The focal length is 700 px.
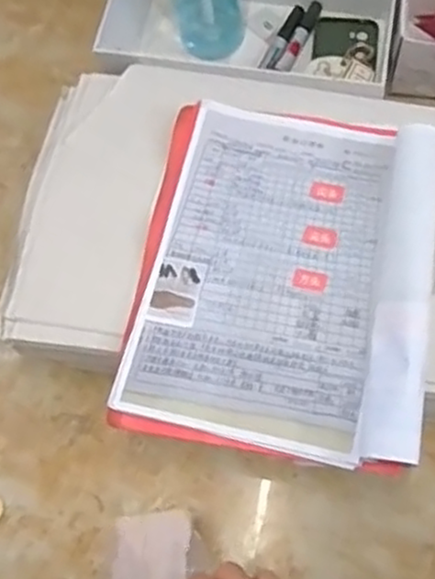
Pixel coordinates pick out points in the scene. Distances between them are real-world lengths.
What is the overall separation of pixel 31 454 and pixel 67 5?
0.553 metres

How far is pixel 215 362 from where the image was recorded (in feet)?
1.992

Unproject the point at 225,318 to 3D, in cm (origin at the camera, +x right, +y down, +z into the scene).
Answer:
(0.8, 2.5, 61.9)

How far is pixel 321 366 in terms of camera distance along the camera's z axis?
1.947ft

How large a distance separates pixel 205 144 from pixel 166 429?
0.264 meters

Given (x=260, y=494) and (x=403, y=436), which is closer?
(x=403, y=436)

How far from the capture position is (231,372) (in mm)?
603

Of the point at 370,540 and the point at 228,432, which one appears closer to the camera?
the point at 228,432

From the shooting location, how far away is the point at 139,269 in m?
0.638

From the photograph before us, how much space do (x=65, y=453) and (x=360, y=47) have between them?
568mm

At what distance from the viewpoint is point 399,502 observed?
26.03 inches

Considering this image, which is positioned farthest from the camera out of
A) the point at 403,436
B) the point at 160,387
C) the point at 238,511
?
the point at 238,511

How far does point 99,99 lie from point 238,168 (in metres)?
0.168

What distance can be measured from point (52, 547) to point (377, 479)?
313 mm

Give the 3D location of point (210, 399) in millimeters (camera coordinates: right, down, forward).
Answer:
(-5, 93, 598)

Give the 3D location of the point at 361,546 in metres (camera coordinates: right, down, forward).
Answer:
(0.135, 0.242, 0.652)

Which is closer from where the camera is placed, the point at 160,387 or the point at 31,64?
the point at 160,387

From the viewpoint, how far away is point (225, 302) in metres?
0.624

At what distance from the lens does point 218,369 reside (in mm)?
604

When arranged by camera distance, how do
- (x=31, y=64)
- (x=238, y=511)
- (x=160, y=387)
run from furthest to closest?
(x=31, y=64) → (x=238, y=511) → (x=160, y=387)

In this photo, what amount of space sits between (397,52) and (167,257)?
35.5 cm

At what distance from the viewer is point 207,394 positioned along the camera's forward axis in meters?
0.599

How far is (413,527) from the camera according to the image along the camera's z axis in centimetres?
65.2
